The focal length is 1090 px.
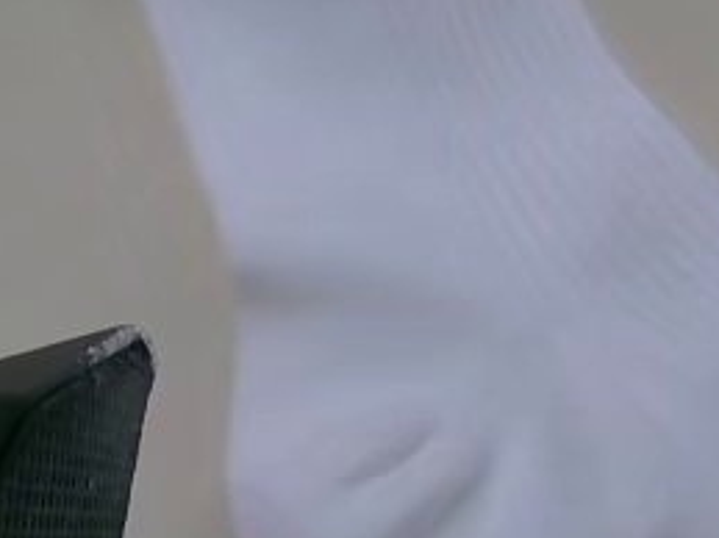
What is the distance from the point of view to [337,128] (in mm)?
187

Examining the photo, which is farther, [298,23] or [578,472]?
[298,23]

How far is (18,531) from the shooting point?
0.072 metres

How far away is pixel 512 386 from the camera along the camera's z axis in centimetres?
15.2

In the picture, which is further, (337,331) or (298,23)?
(298,23)

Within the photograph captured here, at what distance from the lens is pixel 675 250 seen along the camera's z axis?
165 millimetres

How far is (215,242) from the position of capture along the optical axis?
0.566 ft

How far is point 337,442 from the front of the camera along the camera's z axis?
14.7cm

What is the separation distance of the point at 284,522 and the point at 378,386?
2.4 centimetres

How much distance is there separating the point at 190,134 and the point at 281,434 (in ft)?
0.207

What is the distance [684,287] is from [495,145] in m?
0.041

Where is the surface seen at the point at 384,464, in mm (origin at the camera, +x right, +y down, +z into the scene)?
(3, 26, 145)

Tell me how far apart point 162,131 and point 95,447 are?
0.109 metres

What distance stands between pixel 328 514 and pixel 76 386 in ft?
0.204

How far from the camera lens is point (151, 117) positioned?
0.192 m

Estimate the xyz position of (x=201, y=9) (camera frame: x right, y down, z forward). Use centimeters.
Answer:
(-3.0, -5.0, 21.0)

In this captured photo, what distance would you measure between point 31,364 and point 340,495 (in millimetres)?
62

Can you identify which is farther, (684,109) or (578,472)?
(684,109)

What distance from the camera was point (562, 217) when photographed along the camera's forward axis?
6.74 inches

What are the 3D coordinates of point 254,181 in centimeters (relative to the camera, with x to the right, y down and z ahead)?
(-1.7, -1.4, 18.0)

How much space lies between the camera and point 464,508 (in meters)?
0.140
